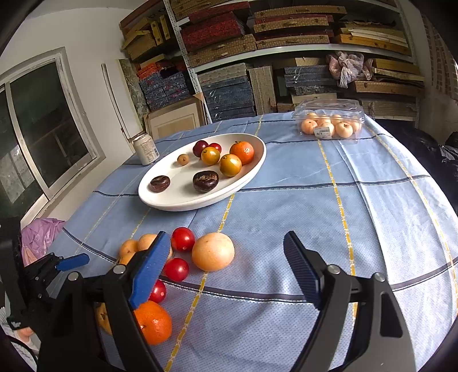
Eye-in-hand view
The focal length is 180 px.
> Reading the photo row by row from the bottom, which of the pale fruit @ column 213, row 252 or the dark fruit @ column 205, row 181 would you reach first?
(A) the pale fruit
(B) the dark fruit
A
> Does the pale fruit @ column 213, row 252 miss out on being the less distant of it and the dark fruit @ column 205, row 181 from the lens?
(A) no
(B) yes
A
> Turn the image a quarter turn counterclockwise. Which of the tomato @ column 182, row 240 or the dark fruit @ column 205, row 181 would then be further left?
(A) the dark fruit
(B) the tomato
A
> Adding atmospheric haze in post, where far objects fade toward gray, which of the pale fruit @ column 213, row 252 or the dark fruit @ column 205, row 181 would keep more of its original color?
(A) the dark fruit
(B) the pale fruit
B
